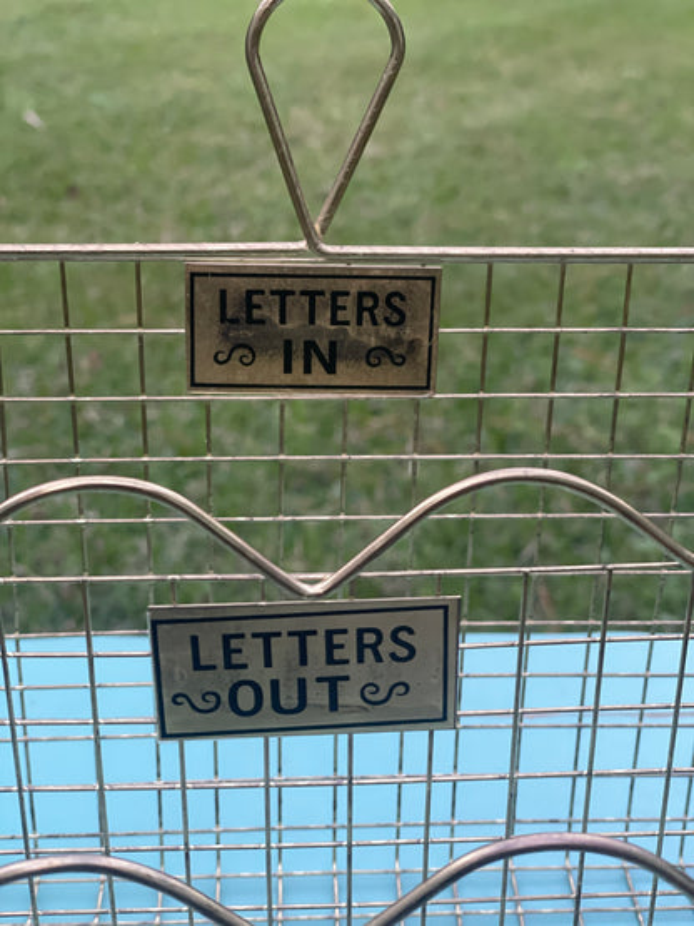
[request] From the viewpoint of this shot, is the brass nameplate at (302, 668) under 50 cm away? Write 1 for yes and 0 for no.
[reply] 1
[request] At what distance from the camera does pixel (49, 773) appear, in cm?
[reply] 37.1
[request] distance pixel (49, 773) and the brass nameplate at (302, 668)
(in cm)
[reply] 14.5
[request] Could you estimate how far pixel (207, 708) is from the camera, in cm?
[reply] 25.1
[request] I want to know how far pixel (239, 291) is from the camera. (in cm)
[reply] 27.2
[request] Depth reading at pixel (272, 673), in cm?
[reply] 25.0
